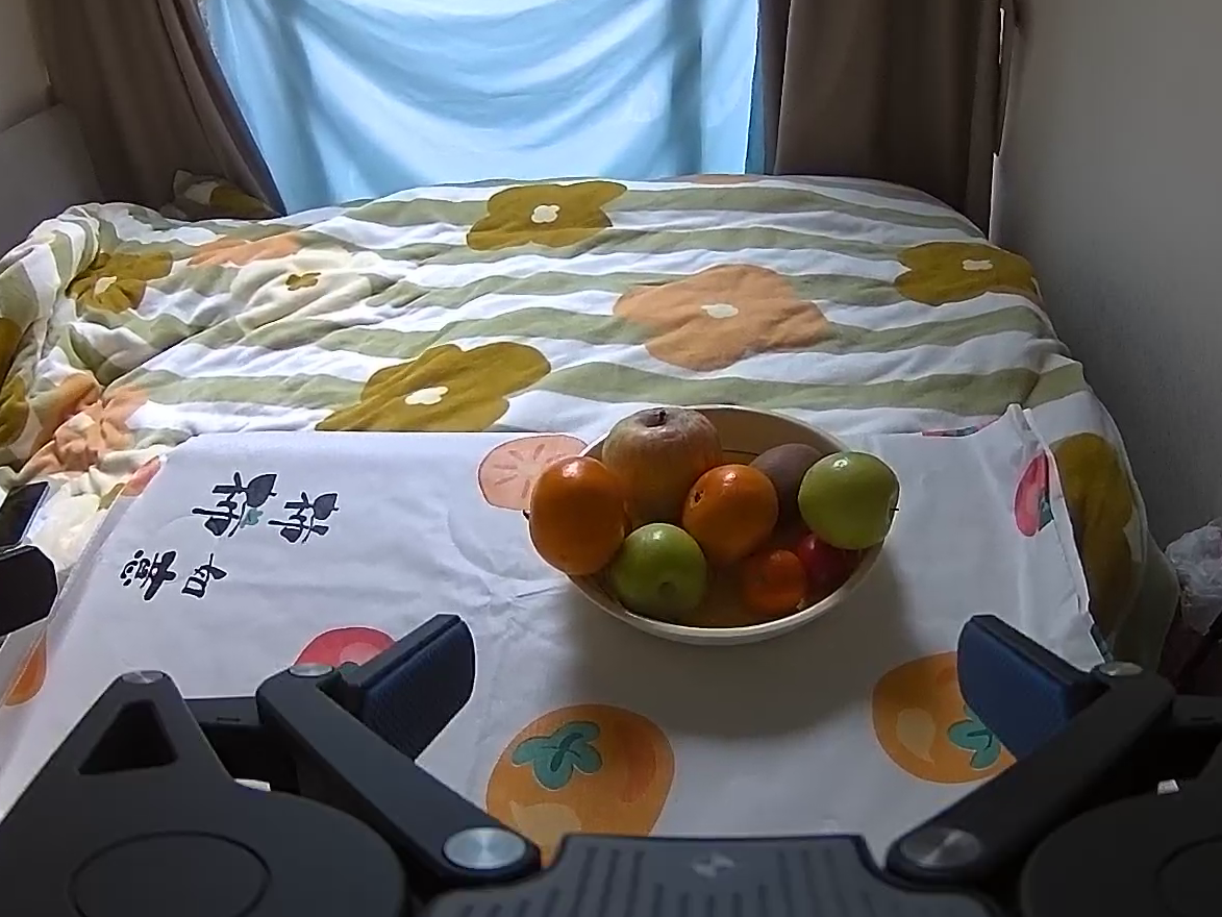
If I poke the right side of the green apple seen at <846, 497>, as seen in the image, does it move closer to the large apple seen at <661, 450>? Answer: yes
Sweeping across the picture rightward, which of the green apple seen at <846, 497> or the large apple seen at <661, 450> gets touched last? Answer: the green apple
